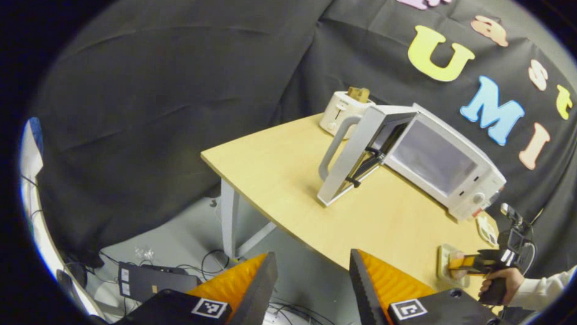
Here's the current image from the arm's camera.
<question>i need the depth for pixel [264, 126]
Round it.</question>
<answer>That's 46 in.</answer>
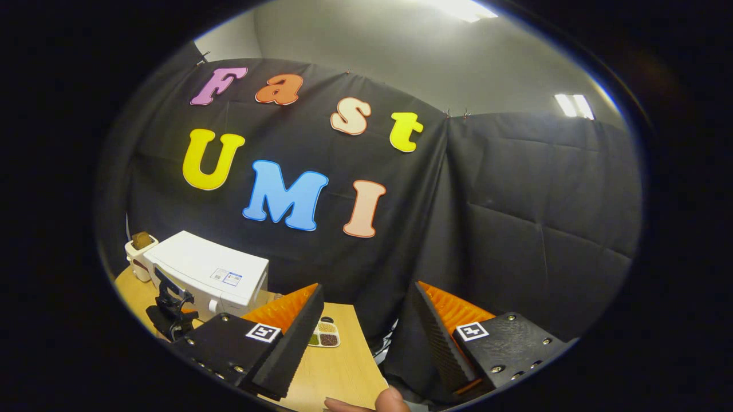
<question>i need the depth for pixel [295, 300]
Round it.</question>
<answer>That's 4 in.</answer>
